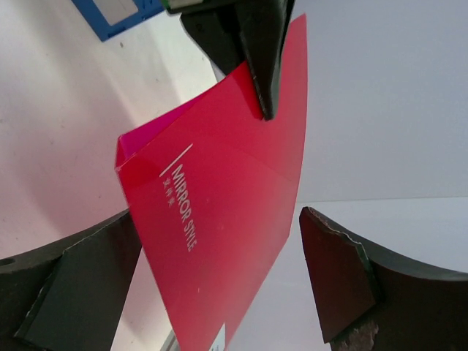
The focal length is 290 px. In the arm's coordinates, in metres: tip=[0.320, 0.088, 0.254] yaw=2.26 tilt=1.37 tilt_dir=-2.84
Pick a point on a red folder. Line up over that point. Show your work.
Red folder: at (208, 172)
Going straight down, the gripper lands at: (205, 212)
Offset right in the picture ≈ -0.010 m
Offset up in the picture ≈ 0.019 m
Picture right, in the arm's axes = (cos(yaw), sin(yaw)) = (cos(2.26), sin(2.26)) = (-0.636, 0.772)
Picture up, in the arm's axes = (-sin(yaw), cos(yaw)) = (-0.772, -0.636)
Move = offset right * picture right + offset up * picture up = -0.010 * (-0.636, 0.772) + 0.019 * (-0.772, -0.636) = (-0.008, -0.020) m
Goal = tip + move = (0.320, 0.088) + (-0.008, -0.020) = (0.312, 0.068) m
Length of the move = sqrt((-0.008)^2 + (-0.020)^2) = 0.022 m
Already lined up (within 0.02 m)? 0.022 >= 0.02, so no
